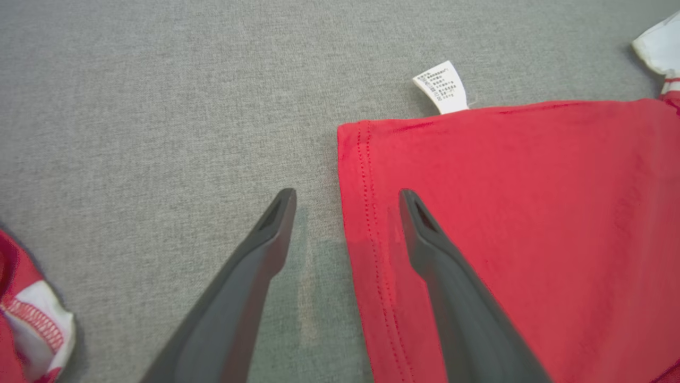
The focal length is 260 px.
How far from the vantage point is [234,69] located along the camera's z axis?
0.524 ft

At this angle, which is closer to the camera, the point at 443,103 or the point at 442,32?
the point at 443,103

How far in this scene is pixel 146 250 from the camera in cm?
12.3

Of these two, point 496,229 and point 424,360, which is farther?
point 496,229

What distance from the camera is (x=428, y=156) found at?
152 millimetres

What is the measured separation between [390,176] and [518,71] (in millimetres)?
128

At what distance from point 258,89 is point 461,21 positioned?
160 millimetres

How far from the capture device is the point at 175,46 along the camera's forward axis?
16.2 centimetres

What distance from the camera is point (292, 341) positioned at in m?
0.118

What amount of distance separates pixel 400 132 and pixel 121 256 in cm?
15.9

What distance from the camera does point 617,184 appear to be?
0.519 ft

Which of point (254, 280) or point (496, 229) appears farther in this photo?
point (496, 229)

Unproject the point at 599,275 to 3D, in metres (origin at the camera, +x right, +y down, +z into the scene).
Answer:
(0.145, 0.051, 0.139)

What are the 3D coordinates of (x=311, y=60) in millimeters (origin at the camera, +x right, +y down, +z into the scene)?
(-19, -80, 167)

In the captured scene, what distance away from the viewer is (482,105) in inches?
6.55

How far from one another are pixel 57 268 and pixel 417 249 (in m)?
0.165

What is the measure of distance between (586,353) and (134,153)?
25.9 cm

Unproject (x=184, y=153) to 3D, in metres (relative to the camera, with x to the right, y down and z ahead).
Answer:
(-0.084, -0.017, 0.140)

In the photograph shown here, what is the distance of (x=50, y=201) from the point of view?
0.127 m

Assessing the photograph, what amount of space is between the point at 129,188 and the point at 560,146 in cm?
25.3

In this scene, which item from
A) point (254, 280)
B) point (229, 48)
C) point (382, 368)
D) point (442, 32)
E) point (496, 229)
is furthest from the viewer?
point (442, 32)

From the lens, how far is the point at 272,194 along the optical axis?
137 millimetres

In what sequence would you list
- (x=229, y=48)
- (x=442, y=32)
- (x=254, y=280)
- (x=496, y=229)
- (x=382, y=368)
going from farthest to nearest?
1. (x=442, y=32)
2. (x=229, y=48)
3. (x=496, y=229)
4. (x=382, y=368)
5. (x=254, y=280)
